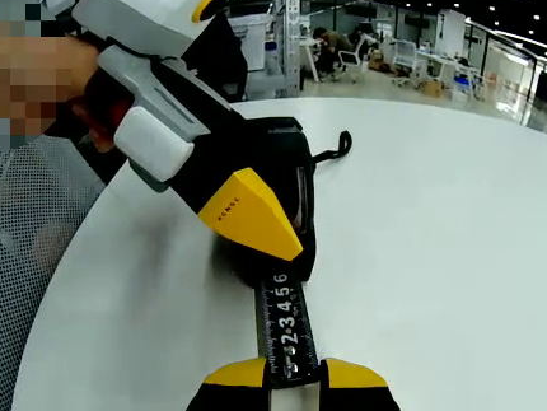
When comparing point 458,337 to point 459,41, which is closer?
point 458,337

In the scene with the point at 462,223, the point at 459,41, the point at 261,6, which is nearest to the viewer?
the point at 462,223

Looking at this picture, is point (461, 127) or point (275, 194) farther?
point (461, 127)

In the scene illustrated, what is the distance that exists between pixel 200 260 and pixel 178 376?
0.087 m

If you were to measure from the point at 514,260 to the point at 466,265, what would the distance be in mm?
62

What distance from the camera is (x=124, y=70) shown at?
10.1 centimetres

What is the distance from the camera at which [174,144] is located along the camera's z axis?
11.1 centimetres

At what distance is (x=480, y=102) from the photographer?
10.596 feet

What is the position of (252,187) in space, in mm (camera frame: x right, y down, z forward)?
(-10, -8, 128)

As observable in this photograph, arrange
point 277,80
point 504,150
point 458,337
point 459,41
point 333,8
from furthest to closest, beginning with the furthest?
point 333,8, point 459,41, point 277,80, point 504,150, point 458,337

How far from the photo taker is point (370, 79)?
373.9 centimetres

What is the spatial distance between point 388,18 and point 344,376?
606.1cm

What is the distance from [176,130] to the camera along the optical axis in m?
0.111

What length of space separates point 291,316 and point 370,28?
19.269 ft

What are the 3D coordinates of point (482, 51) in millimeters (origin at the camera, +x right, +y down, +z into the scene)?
(3850, -3084, 3333)

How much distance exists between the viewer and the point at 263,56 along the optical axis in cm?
103.3

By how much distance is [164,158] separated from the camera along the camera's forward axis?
112 millimetres

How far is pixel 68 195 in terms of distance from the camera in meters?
0.247

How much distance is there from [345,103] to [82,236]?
19.27 inches

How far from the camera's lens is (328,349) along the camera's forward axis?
13.0cm

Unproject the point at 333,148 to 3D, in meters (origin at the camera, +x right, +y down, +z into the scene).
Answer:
(0.074, -0.072, 0.324)

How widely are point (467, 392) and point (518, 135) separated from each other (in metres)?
0.672

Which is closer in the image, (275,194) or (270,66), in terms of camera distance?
(275,194)
